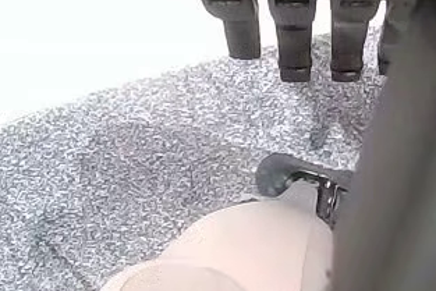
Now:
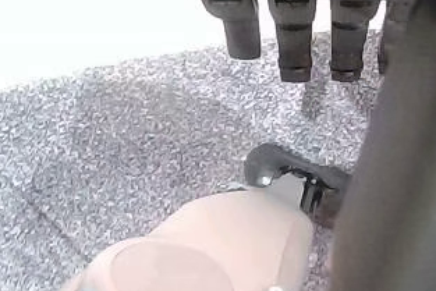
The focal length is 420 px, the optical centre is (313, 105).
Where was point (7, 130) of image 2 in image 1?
[16, 162]
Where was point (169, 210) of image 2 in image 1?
[182, 230]
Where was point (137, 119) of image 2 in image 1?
[144, 139]
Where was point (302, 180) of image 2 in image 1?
[315, 185]
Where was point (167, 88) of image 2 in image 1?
[172, 105]
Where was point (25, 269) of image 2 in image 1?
out of view
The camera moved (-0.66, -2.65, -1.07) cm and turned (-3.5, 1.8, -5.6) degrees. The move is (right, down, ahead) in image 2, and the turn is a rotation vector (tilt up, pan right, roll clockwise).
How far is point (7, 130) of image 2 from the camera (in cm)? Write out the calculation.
Match in image 1: (16, 162)
Lens distortion: small
Without the rotation = (16, 162) rotated by (3.5, -1.8, 5.6) degrees = (-6, 107)
Shift in y = 107 − 130 = -23 px
Pixels from centre = 107 − 105 = 2 px
Depth = (focal length × move down − pixels from centre × move ahead) ÷ shift = (420 × (-2.65) − 2 × (-1.07)) ÷ (-23) = (-1113 − (-2.14)) ÷ (-23) = -1110.86 ÷ (-23) = 48.3 cm
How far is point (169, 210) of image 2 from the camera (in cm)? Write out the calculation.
Match in image 1: (182, 230)
Lens distortion: small
Without the rotation = (182, 230) rotated by (3.5, -1.8, 5.6) degrees = (159, 190)
Shift in y = 190 − 210 = -20 px
Pixels from centre = 190 − 105 = 85 px
Depth = (focal length × move down − pixels from centre × move ahead) ÷ shift = (420 × (-2.65) − 85 × (-1.07)) ÷ (-20) = (-1113 − (-90.95)) ÷ (-20) = -1022.05 ÷ (-20) = 51.1 cm
